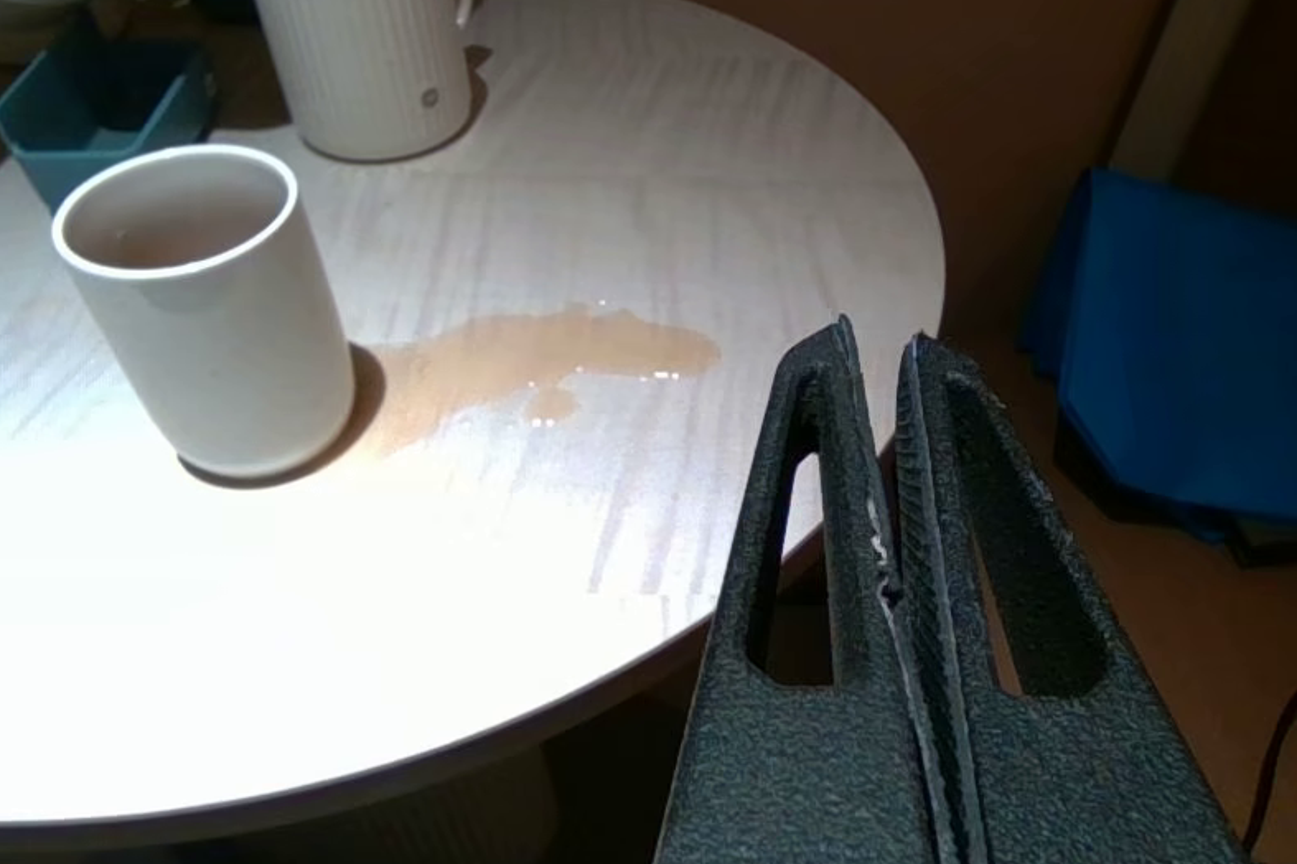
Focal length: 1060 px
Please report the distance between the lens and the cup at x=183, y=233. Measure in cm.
~37.0 centimetres.
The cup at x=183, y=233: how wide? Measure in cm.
~7.0 centimetres.
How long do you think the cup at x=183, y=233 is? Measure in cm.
~11.7 centimetres.
